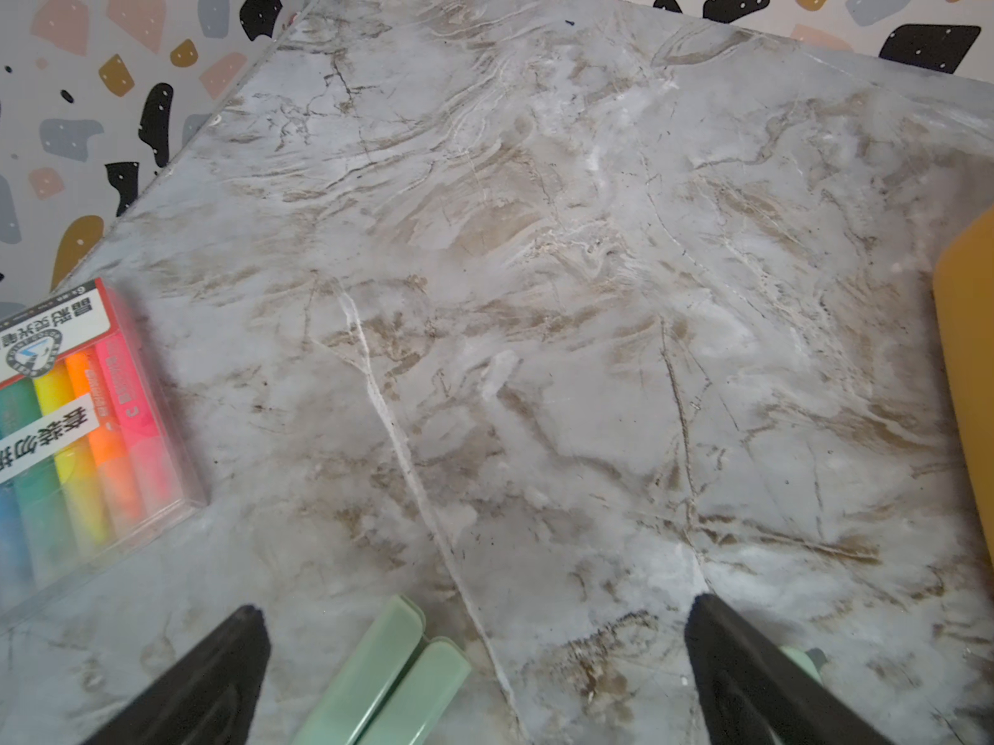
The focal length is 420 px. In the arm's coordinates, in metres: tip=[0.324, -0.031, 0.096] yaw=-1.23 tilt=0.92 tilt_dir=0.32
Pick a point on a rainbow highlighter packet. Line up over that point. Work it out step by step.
Rainbow highlighter packet: at (54, 459)
Going straight down, the gripper lands at: (462, 615)
Offset right in the picture ~ -0.181 m
Offset up in the picture ~ 0.058 m
Picture right, in the arm's axes = (cos(yaw), sin(yaw)) = (cos(-1.23), sin(-1.23)) = (0.334, -0.942)
Picture up, in the arm's axes = (-sin(yaw), cos(yaw)) = (0.942, 0.334)
Move = offset right * picture right + offset up * picture up = -0.181 * (0.334, -0.942) + 0.058 * (0.942, 0.334) = (-0.006, 0.190) m
New position = tip + move = (0.324, -0.031) + (-0.006, 0.190) = (0.318, 0.159) m
Distance to move = sqrt((-0.006)**2 + 0.190**2) = 0.190 m
Lined up before moving (within 0.02 m)? 0.190 >= 0.02, so no
